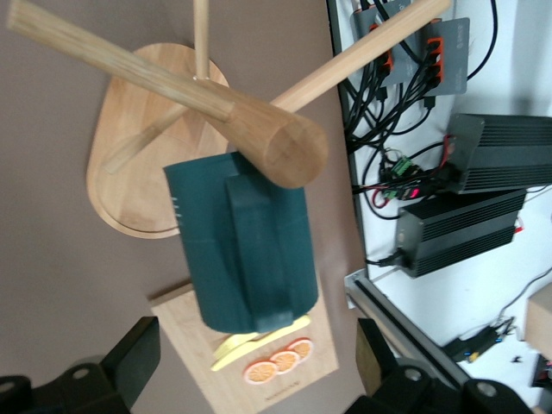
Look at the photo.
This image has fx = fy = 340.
how to center the jaws on the cup at 241,251? left or right, up or down, how much
Reply in plain English. Just 0.004 m to the left and 0.049 m up.
Depth to the cup at 241,251, please. Reply in plain English. I'd estimate 0.132 m.
